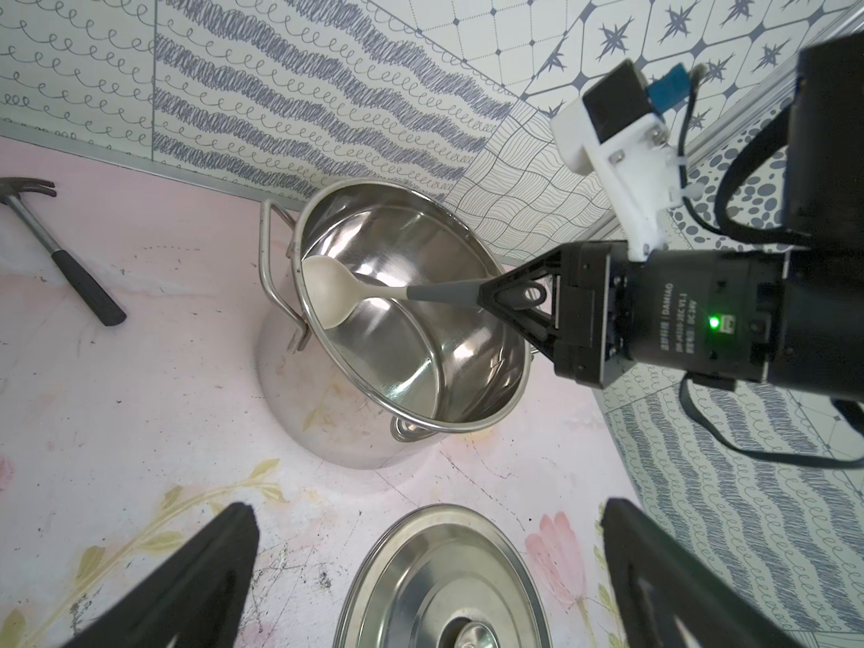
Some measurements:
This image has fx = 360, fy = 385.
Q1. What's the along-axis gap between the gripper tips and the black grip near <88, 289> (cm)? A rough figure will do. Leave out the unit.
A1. 25

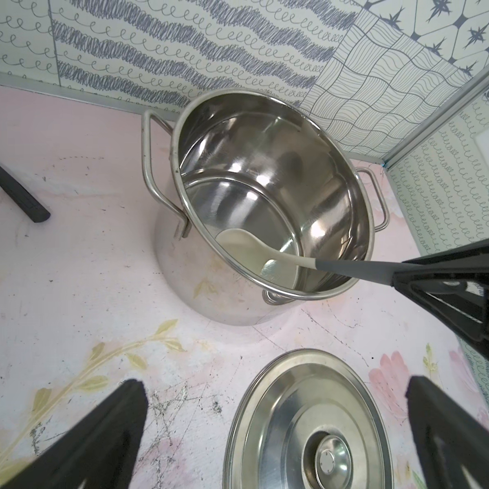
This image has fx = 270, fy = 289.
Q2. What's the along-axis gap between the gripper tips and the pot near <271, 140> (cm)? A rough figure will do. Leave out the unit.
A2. 38

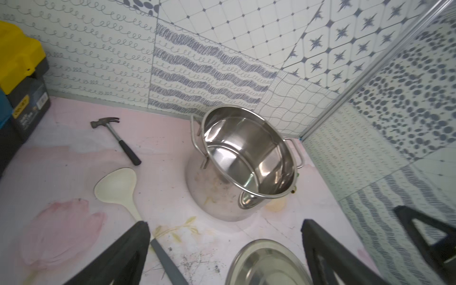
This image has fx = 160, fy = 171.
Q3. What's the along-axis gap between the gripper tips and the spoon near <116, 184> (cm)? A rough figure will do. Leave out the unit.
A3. 22

